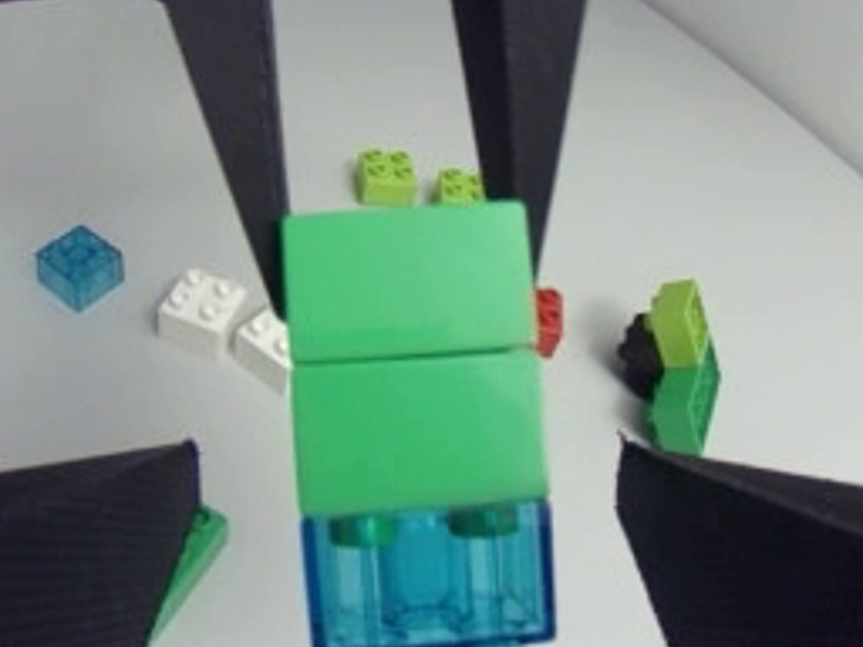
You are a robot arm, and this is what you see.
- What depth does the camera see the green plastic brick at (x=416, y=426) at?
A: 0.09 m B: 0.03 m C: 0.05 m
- A: 0.09 m
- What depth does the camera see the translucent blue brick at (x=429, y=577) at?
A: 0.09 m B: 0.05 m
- A: 0.09 m
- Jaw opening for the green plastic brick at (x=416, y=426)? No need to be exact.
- 0.02 m
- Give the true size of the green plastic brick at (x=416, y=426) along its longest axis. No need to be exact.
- 0.03 m
